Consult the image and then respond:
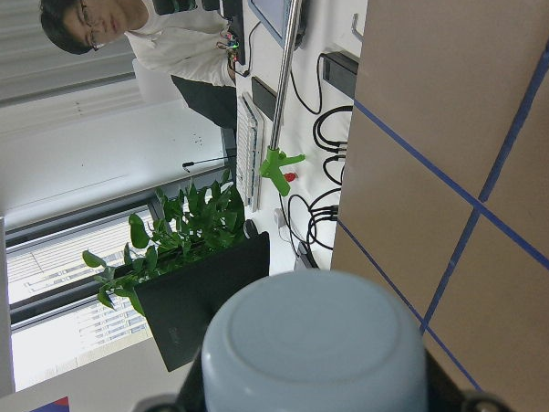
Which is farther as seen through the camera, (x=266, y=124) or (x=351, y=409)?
(x=266, y=124)

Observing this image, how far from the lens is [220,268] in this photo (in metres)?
0.963

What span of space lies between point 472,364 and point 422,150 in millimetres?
286

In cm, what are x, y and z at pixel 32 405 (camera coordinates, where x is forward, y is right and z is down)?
(230.7, -132.3, 108.7)

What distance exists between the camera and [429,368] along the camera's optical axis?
129 mm

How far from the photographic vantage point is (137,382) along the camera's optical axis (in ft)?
7.816

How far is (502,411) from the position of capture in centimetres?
10.4

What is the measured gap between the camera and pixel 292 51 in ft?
2.536

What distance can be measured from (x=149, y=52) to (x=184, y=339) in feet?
3.263

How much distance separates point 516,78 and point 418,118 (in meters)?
0.137

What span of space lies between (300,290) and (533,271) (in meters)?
0.380

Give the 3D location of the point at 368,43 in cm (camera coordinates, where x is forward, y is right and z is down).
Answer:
(53.2, 11.8, -20.3)

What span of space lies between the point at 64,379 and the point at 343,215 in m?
2.333

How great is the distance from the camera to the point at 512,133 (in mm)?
388

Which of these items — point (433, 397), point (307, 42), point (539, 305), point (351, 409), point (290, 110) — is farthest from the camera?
point (290, 110)

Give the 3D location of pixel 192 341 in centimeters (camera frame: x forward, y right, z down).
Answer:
(113.4, -21.8, 36.1)

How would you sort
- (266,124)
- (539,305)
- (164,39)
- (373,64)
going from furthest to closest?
(164,39), (266,124), (373,64), (539,305)

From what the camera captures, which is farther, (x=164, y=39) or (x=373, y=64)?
(x=164, y=39)

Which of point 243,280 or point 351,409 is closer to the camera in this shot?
point 351,409

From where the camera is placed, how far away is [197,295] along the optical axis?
3.246 feet

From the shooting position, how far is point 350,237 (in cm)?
74.7

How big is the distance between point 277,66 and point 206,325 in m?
0.669

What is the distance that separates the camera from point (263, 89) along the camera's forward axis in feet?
3.499
